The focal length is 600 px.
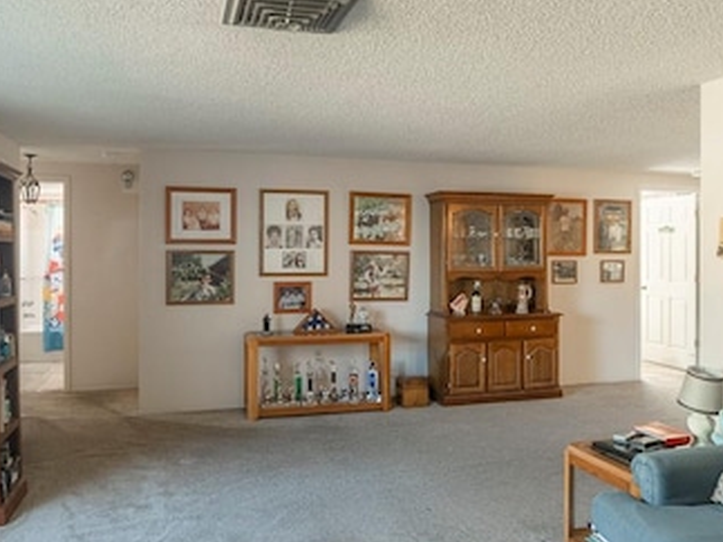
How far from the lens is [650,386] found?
639 centimetres

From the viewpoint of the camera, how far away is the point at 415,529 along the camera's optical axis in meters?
3.02

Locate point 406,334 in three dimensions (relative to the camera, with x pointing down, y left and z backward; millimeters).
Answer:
(645, -453, -5972)

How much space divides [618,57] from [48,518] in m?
3.71

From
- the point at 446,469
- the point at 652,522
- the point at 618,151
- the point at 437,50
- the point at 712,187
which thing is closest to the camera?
the point at 652,522

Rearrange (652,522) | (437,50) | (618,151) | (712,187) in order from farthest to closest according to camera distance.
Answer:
1. (618,151)
2. (712,187)
3. (437,50)
4. (652,522)

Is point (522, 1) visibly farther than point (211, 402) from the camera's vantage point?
No

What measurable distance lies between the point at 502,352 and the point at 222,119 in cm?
339

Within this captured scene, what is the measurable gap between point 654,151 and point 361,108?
2945 mm

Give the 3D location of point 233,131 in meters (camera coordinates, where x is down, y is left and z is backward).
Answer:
(-1.04, 0.95, -4.49)

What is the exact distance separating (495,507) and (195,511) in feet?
5.44

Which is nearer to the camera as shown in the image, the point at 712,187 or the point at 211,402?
the point at 712,187

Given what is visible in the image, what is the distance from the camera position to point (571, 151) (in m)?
5.26

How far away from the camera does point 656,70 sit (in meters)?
2.99

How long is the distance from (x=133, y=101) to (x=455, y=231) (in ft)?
10.7

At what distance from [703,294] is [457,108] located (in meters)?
1.79

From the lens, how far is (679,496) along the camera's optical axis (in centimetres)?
231

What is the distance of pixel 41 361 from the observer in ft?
24.6

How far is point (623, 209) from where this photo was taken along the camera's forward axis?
21.7ft

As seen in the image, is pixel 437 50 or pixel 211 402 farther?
pixel 211 402

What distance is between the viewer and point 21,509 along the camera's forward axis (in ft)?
10.8

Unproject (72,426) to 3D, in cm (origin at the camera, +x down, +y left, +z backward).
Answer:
(129, 238, -492)

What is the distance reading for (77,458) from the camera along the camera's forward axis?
4.14 meters
